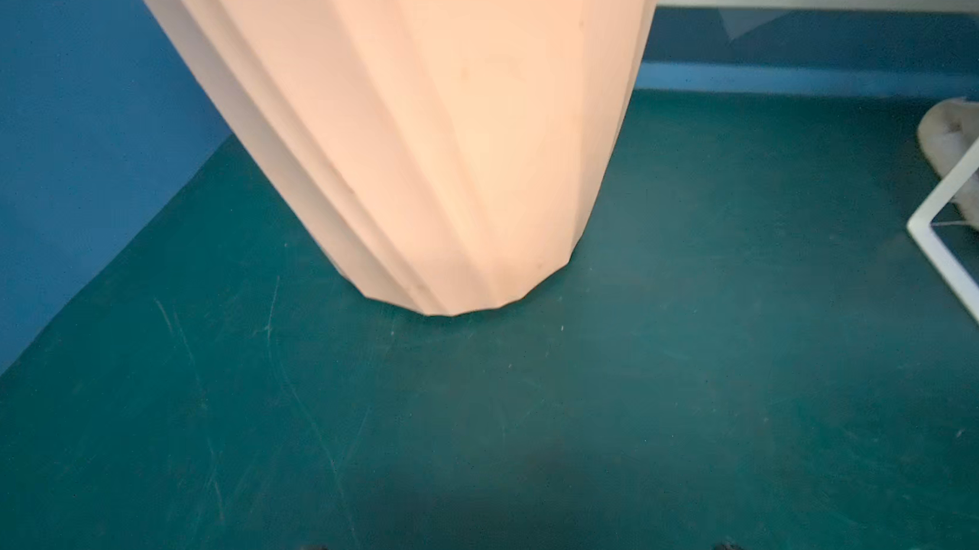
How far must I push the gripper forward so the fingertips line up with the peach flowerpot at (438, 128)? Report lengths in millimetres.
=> 48 mm
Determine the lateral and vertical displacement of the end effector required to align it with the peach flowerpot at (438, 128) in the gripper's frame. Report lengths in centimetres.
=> left: 2.1 cm, then up: 8.3 cm
